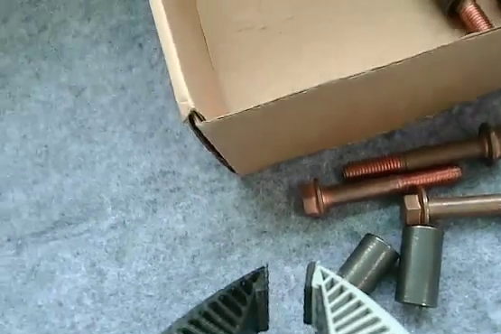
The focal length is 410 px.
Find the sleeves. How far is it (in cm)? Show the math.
Pixel: (422, 264)
Edges: (415, 305), (424, 226)
Apparent size = sqrt((424 - 415)**2 + (305 - 226)**2) = 80 px
True size ~ 3.3 cm
Depth = focal length * true size / apparent size = 410 * 3.3 / 80 = 16.9 cm
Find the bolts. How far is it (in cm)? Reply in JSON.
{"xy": [379, 189], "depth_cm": 18.8}
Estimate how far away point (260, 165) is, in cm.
19.9
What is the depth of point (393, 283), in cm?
18.5
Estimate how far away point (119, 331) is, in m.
0.202
